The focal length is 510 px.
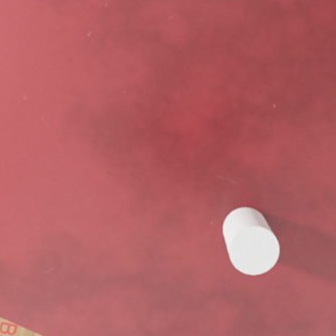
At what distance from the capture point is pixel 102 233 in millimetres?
324

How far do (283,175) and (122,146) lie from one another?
10.2cm

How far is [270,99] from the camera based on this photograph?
0.306m

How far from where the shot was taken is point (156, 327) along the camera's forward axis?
0.333 metres

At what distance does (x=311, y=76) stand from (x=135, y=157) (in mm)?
118

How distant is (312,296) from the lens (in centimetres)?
32.7

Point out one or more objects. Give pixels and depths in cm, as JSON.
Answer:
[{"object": "cylinder", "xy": [250, 241], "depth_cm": 27.8}]

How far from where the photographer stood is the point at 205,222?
0.321 m

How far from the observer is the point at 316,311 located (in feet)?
1.077

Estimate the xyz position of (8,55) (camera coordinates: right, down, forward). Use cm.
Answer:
(-9.4, -6.7, 30.7)

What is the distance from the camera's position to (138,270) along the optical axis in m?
0.327

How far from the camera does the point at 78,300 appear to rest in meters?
0.332

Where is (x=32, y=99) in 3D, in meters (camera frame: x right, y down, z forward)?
(-0.081, -0.041, 0.311)
